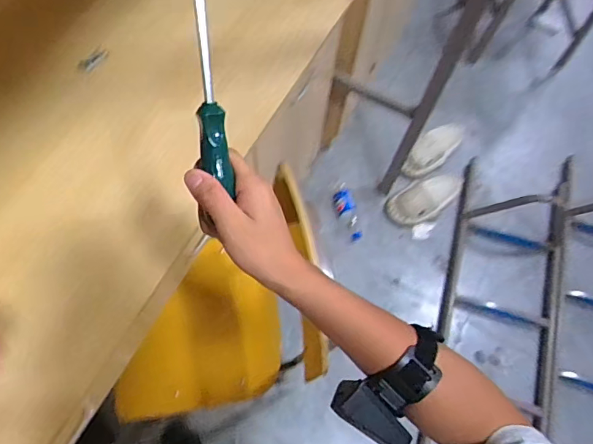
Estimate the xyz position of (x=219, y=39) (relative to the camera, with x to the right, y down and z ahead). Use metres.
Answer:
(-0.165, -0.390, 1.021)

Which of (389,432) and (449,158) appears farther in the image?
(449,158)

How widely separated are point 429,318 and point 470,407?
103.2 cm

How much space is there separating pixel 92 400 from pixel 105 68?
577 mm

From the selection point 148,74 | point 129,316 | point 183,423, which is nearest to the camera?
point 129,316

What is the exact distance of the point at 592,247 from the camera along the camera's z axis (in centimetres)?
142.1

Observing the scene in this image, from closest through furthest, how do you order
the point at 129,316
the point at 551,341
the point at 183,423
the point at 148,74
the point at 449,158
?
the point at 129,316, the point at 148,74, the point at 183,423, the point at 551,341, the point at 449,158

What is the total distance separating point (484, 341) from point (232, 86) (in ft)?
3.394

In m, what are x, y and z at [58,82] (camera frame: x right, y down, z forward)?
(-0.440, -0.259, 0.883)

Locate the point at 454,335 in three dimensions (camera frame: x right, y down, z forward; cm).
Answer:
(46.7, 33.6, 141.3)

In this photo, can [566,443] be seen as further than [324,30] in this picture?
Yes

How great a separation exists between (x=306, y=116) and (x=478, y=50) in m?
0.840

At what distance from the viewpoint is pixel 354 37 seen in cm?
117.4

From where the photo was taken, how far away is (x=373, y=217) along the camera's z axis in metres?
1.563

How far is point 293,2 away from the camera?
3.254 ft

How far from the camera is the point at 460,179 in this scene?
1.594m

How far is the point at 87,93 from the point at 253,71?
0.309 meters

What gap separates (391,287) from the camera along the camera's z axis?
4.836ft

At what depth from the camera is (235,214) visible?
0.371 metres

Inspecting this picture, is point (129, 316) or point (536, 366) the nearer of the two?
point (129, 316)

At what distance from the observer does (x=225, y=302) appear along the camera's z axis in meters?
1.006

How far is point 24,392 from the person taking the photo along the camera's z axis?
2.100 feet

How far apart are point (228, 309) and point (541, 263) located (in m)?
0.983
